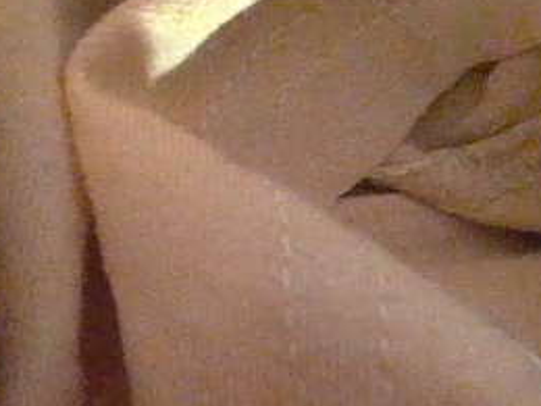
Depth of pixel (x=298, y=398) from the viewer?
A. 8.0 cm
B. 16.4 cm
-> A.
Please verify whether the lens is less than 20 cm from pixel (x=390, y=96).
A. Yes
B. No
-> A.
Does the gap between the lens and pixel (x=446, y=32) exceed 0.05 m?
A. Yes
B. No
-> A.
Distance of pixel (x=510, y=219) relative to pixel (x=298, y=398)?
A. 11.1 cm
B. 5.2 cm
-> B.
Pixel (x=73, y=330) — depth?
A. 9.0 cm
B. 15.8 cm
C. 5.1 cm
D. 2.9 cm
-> A.
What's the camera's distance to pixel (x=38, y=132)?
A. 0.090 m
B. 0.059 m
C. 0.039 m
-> A.
